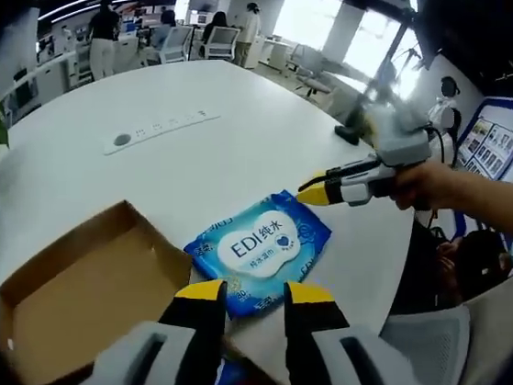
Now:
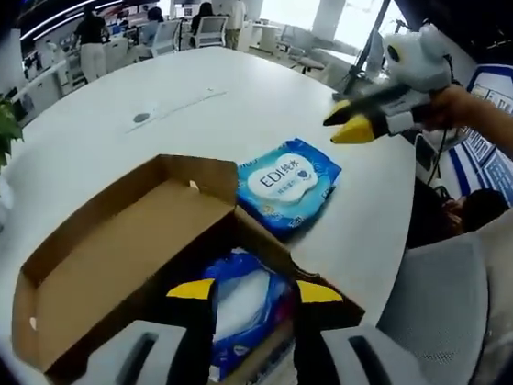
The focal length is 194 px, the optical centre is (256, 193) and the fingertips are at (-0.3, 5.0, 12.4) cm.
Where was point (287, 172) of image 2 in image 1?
[265, 238]
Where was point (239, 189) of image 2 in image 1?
[208, 255]
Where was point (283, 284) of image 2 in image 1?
[238, 372]
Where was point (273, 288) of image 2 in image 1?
[227, 375]
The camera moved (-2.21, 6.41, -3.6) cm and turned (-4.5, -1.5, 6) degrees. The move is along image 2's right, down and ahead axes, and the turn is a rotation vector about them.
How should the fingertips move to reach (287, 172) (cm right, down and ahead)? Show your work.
Same point in image 1: (265, 238)
Lens distortion: small
Corrected for the turn = (265, 238) rotated by (4.5, 1.5, -6) degrees = (274, 221)
Shift in y = 221 - 172 = 49 px
Pixels from centre = 221 - 193 = 28 px
Depth = (focal length · move down - pixels from centre · move ahead) / shift = (194 · 6.41 - 28 · (-3.6)) / 49 = (1243.54 - (-100.8)) / 49 = 1344.34 / 49 = 27.4 cm
Right of the camera = (x - centre x) · depth / focal length = (287 - 256) · 27.4 / 194 = 4.4 cm
Down from the camera = (y - centre y) · depth / focal length = (172 - 193) · 27.4 / 194 = -3.0 cm
From the fingertips = (right, down, depth) - fingertips = (4.4, -3.0, 27.4) - (-0.3, 5.0, 12.4) = (4.7, -8.0, 15.0) cm
Is that point where the fingertips would close? no
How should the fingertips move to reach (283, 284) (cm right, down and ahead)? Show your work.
Same point in image 1: (238, 372)
Lens distortion: too large to triangulate
Depth ≈ 16.6 cm
Right of the camera ≈ 2.5 cm
Down from the camera ≈ 8.5 cm
From the fingertips = (right, down, depth) - fingertips = (2.5, 8.5, 16.6) - (-0.3, 5.0, 12.4) = (2.8, 3.5, 4.2) cm
Is that point where the fingertips would close? no
